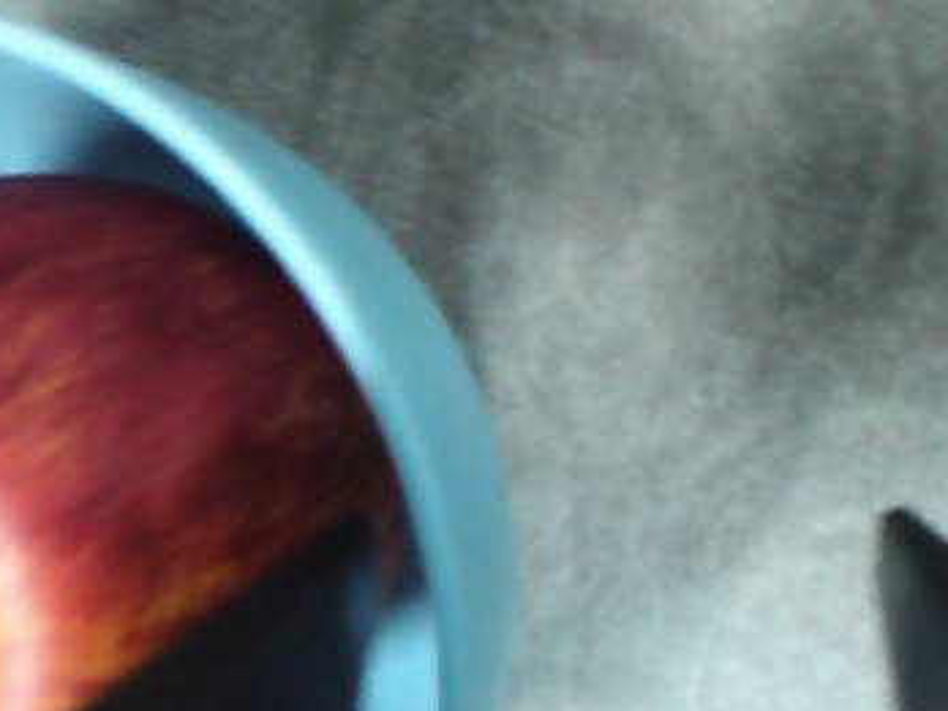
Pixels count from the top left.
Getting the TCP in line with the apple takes 49 millimeters left and 23 millimeters up.
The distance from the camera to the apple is 103 millimeters.
